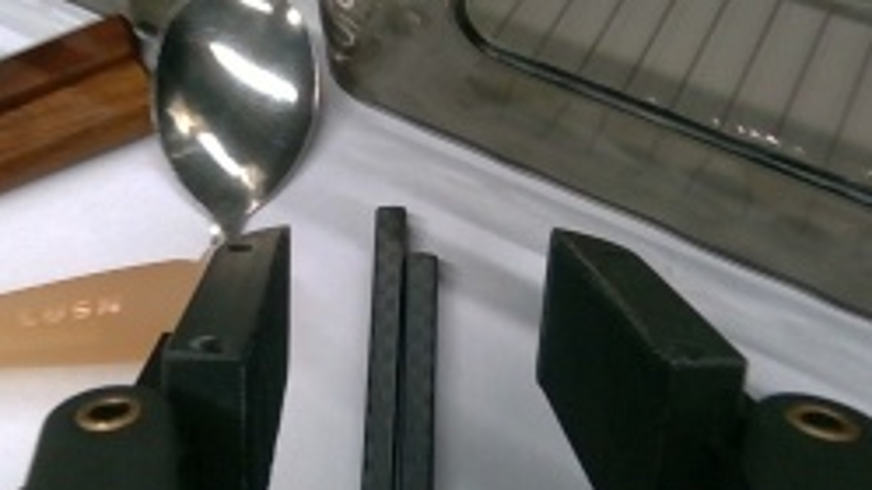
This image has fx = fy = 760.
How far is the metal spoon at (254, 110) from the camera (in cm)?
16.5
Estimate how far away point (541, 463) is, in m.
0.130
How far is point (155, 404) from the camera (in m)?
0.065
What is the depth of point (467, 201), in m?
0.157
